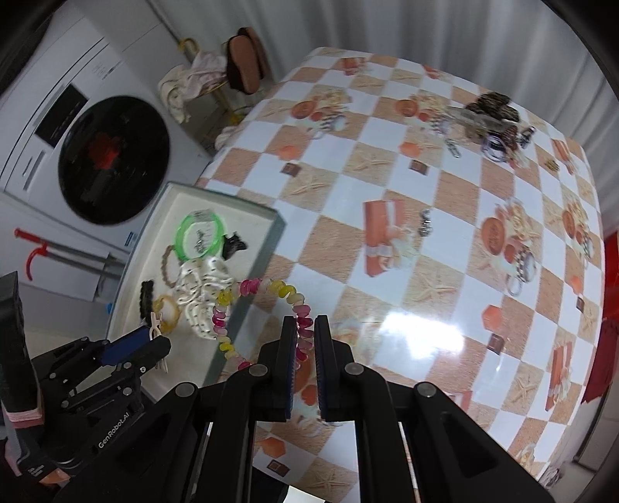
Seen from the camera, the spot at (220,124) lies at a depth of 46.5 in.
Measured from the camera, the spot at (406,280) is 9.7 in away.
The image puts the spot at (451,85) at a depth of 12.1 in.
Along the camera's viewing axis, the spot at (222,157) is 13.6 in out.
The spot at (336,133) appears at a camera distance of 12.5 in.
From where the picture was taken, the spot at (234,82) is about 24.6 in away.
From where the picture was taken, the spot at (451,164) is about 10.5 in away.
